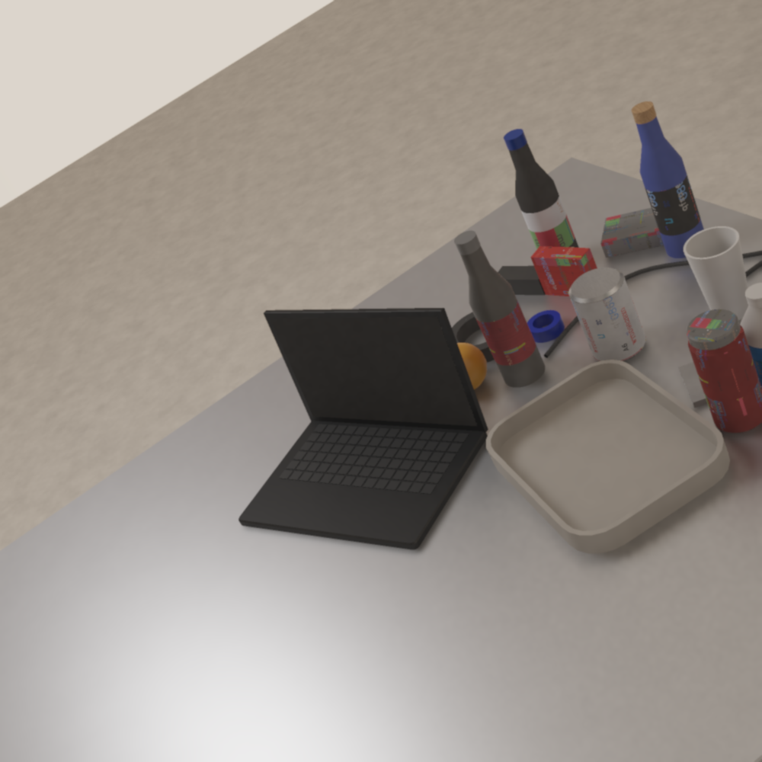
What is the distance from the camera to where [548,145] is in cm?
381.1

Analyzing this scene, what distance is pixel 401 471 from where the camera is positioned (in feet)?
5.212

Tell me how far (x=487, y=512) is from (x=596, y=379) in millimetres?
245

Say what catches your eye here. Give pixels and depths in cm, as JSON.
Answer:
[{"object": "tray", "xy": [606, 455], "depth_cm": 146.5}, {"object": "bottle", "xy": [499, 316], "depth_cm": 158.0}]

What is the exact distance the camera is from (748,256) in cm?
166.1

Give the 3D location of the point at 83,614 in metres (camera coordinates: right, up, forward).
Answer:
(-0.407, -0.320, 1.652)

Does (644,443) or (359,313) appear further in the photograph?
(359,313)

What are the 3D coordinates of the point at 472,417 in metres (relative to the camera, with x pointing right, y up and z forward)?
(0.119, -0.048, 1.581)

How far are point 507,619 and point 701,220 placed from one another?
756 mm

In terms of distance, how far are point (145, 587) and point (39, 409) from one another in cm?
232.4

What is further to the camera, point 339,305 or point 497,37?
point 497,37

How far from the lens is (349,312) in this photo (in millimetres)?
1592

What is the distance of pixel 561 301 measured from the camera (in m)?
1.769

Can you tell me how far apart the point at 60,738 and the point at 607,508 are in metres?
0.719

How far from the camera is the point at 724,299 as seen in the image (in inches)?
60.84

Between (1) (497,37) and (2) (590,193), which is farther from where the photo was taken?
(1) (497,37)

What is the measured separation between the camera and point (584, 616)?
128.6 cm

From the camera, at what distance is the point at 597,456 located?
1.470m
